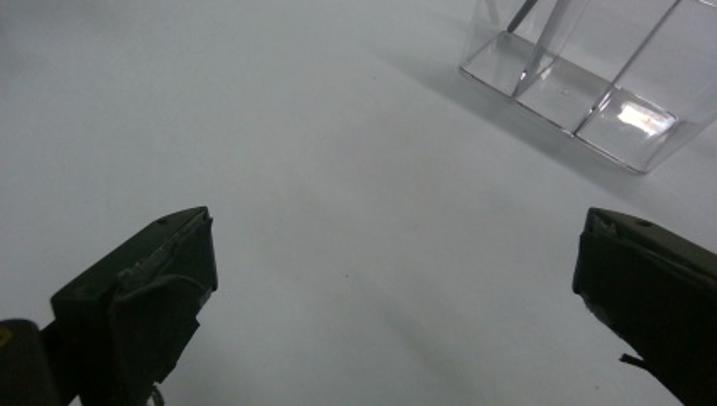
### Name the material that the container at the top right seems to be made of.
clear plastic

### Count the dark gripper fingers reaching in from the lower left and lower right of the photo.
two fingers

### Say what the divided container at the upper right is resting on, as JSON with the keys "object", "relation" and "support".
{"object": "divided container", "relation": "on", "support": "white surface"}

### At what distance from the camera does the spot at 689,301 appear? [mm] Just the number.
63

### Which sits further from the lens, the spot at 286,137 or the spot at 462,296?
spot at 286,137

### Find out if the box @ 582,85 is farther than 100 millimetres from the camera
Yes or no?
Yes.

